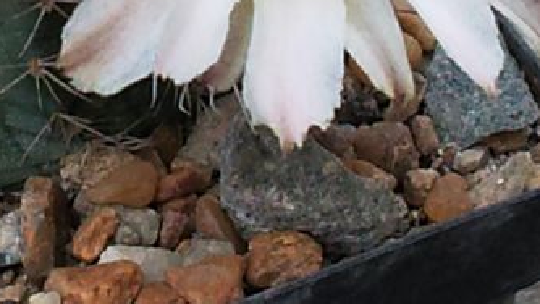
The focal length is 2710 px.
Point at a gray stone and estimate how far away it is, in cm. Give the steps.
Pixel: (303, 193)
Edge pixels: (220, 159), (401, 232)
Span in the image = sqrt((401 - 220)^2 + (232 - 159)^2) = 195 px
Physical span ≈ 1.4 cm
Distance = focal length * physical span / span in the image = 2710 * 1.4 / 195 = 19.5 cm
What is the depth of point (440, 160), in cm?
21.2
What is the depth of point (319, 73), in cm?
17.1
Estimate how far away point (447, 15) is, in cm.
17.2
